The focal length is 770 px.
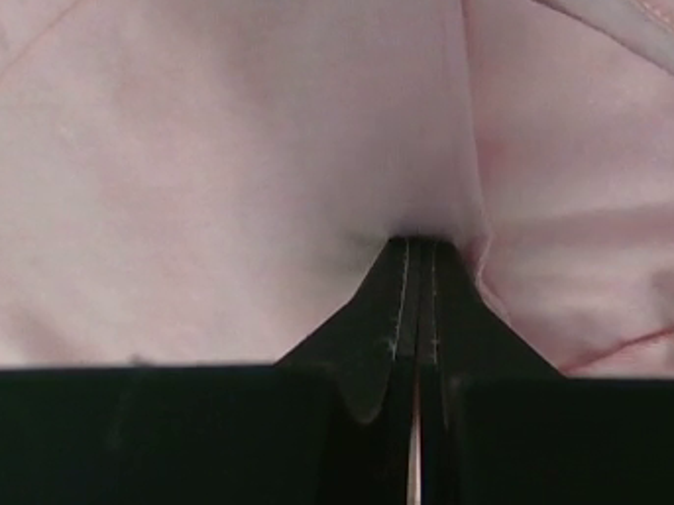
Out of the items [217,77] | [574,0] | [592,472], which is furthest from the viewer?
[217,77]

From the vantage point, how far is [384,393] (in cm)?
7.7

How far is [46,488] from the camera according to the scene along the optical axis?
35 mm

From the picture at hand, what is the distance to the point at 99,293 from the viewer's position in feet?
0.59

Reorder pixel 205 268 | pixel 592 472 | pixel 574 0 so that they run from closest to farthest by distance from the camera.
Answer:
pixel 592 472, pixel 574 0, pixel 205 268

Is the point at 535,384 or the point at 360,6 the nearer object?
the point at 535,384

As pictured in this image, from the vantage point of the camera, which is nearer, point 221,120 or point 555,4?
point 555,4

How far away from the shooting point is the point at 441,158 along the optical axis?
13.5 centimetres

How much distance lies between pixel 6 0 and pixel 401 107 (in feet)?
0.25

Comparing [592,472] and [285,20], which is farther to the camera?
[285,20]

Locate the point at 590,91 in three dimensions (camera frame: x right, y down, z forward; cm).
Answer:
(4.2, -2.7, 12.2)

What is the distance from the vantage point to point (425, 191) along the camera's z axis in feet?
0.46

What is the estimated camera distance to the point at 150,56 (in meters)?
0.14

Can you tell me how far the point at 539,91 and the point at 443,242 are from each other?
3.4 cm

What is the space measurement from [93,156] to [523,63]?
0.284 ft

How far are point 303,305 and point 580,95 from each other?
7.2 cm

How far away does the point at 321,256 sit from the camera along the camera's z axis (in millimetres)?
155

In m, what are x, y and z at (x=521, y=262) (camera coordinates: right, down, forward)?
(0.034, 0.002, 0.139)

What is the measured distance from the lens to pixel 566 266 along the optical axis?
136mm

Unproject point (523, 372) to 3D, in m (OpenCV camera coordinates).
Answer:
(0.021, 0.013, 0.085)

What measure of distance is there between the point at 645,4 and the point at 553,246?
0.04m

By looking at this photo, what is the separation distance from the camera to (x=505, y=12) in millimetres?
121

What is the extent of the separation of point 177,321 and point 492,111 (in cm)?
8.7
